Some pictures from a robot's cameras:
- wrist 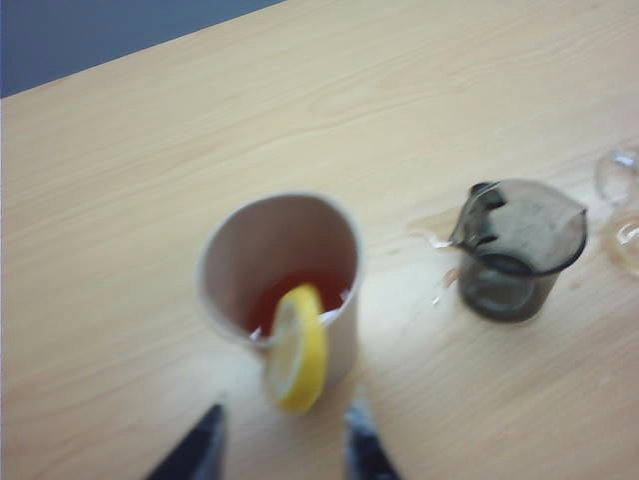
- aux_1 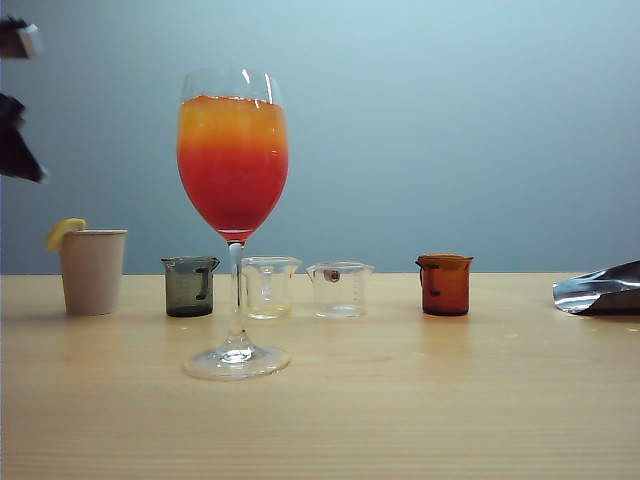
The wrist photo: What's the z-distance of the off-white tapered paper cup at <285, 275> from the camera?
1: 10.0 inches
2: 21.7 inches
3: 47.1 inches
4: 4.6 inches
1
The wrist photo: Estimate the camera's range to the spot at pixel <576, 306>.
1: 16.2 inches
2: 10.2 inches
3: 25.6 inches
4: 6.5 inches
2
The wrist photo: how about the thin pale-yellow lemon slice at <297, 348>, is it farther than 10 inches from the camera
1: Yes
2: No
2
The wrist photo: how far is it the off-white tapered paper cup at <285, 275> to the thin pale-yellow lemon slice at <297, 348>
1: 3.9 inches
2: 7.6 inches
1
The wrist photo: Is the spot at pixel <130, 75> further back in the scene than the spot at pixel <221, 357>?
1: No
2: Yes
2
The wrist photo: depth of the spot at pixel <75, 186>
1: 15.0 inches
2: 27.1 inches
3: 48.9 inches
1
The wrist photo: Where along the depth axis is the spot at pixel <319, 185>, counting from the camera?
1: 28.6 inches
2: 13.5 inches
2
